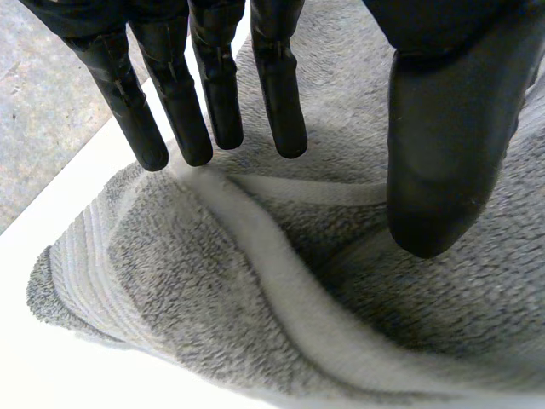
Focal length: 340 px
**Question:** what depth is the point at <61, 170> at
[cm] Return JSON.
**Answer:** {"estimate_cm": 56}

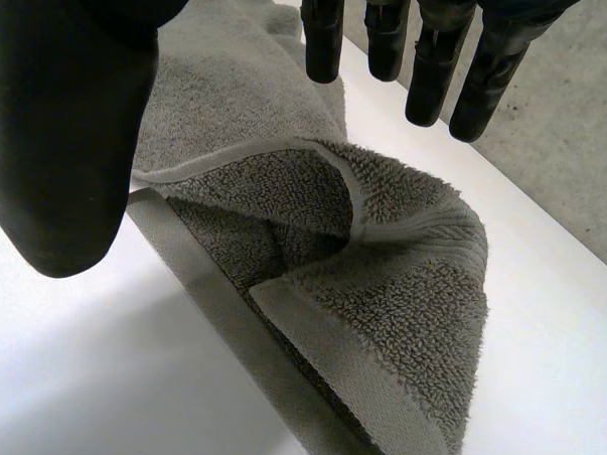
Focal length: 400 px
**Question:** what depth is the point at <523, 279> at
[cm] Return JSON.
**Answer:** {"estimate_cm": 39}

